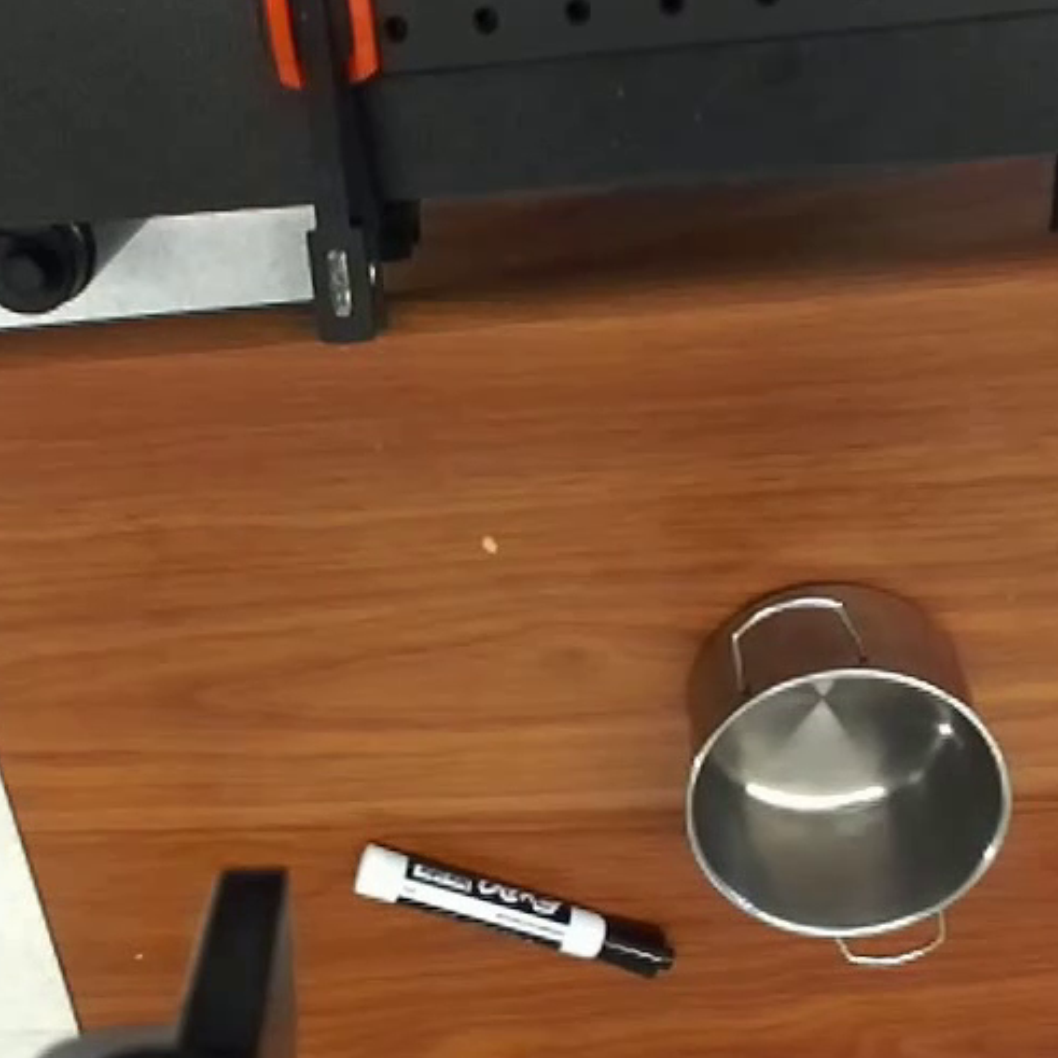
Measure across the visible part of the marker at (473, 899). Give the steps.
True span ~ 12.1 cm
Edge pixels: (359, 867), (672, 957)
Span in pixels = sqrt((672 - 359)**2 + (957 - 867)**2) = 326 px
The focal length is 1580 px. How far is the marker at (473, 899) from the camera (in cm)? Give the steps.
Distance from the camera = focal length * true span / span in pixels = 1580 * 12.1 / 326 = 58.6 cm
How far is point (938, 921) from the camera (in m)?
0.586
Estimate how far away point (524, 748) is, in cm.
56.0
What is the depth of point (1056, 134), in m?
0.452
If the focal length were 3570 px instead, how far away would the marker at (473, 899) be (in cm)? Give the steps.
Distance from the camera = focal length * true span / span in pixels = 3570 * 12.1 / 326 = 132.5 cm
